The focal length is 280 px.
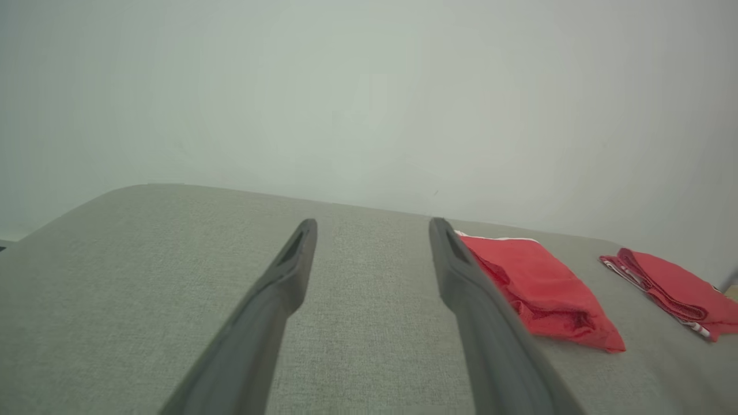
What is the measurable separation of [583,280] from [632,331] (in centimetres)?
9.5

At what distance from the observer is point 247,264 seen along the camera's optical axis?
309 millimetres

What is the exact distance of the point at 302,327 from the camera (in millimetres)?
251

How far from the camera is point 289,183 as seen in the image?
65.8cm

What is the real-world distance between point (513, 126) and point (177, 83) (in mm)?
729

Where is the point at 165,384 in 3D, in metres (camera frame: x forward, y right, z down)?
(0.192, -0.146, 0.118)

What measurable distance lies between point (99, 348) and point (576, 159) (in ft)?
3.021

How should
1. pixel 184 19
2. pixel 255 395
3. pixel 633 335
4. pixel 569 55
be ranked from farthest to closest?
pixel 569 55 > pixel 184 19 > pixel 633 335 > pixel 255 395

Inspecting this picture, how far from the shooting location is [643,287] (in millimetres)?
425

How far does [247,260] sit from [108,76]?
0.546 metres

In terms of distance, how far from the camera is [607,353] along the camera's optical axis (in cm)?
29.3

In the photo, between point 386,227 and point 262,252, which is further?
point 386,227

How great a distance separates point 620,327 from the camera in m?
0.334

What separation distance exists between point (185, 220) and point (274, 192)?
303 mm

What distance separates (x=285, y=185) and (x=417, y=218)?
329 mm

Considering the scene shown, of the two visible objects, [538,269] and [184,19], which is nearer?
[538,269]

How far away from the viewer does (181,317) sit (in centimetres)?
23.7

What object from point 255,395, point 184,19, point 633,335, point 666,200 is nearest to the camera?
point 255,395

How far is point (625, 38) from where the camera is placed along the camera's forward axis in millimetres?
578

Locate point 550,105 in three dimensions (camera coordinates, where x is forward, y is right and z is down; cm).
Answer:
(63.3, 41.7, -26.3)

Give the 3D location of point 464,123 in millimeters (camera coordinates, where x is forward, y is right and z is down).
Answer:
(634, 216, -219)

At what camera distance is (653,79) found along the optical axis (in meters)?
0.622

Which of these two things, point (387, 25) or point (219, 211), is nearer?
point (219, 211)
